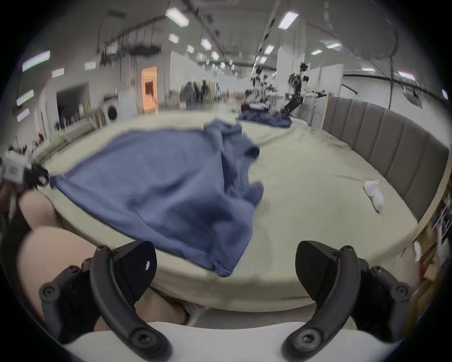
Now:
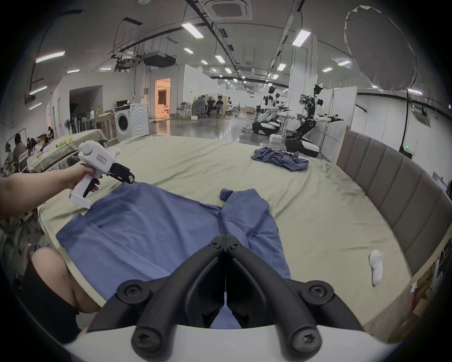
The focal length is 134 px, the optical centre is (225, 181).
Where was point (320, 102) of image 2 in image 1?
[306, 79]
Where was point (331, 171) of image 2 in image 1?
[316, 132]
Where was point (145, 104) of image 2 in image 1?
[132, 95]
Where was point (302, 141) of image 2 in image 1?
[290, 117]
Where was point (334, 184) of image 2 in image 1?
[318, 138]
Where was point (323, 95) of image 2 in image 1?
[310, 73]
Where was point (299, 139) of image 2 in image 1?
[287, 115]
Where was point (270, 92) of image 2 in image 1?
[257, 72]
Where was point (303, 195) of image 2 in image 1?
[285, 138]
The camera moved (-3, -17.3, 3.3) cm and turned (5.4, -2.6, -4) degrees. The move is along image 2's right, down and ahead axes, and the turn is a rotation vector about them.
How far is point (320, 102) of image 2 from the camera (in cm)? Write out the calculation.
Match in image 1: (306, 79)
Lens distortion: too large to triangulate
Depth by eye ≈ 170.9 cm
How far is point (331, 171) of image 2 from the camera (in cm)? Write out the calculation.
Match in image 1: (316, 132)
Lens distortion: too large to triangulate
Depth by eye ≈ 77.4 cm
